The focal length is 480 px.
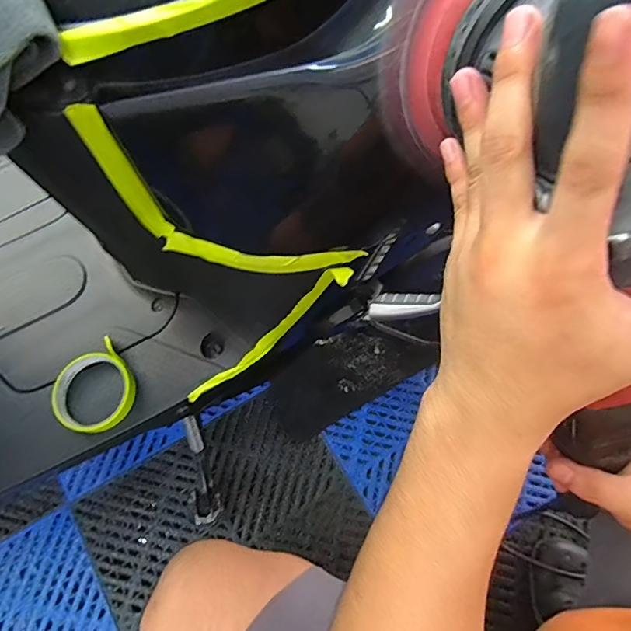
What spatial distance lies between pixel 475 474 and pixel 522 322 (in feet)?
0.257

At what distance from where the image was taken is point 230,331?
1.731 feet

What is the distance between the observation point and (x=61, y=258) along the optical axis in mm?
596

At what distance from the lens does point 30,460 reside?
0.530 metres

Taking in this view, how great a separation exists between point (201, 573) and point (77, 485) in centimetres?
44.4

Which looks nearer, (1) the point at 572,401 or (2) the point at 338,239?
(1) the point at 572,401

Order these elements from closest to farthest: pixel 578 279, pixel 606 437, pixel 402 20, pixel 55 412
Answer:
pixel 578 279, pixel 402 20, pixel 606 437, pixel 55 412

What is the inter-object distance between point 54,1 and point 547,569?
0.840 meters

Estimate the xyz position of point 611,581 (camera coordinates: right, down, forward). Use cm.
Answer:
(30.9, 27.8, 49.9)

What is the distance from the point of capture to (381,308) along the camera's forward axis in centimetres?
47.4

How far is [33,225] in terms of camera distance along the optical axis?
60.8 cm

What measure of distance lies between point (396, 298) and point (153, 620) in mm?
353

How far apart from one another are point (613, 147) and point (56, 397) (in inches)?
21.69

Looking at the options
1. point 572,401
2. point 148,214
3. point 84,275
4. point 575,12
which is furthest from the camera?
point 84,275

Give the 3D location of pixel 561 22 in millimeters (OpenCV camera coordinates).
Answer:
(82, -98, 160)

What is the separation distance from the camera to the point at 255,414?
813 millimetres

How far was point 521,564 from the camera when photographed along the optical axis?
69.9 cm

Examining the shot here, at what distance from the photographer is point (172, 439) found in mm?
795

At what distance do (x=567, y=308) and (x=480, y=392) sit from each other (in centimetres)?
5.6

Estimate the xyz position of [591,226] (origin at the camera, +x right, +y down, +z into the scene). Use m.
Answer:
(0.100, -0.032, 0.172)

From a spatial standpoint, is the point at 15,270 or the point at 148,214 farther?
the point at 15,270

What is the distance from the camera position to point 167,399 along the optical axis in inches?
21.06

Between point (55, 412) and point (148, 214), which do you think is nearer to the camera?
point (148, 214)
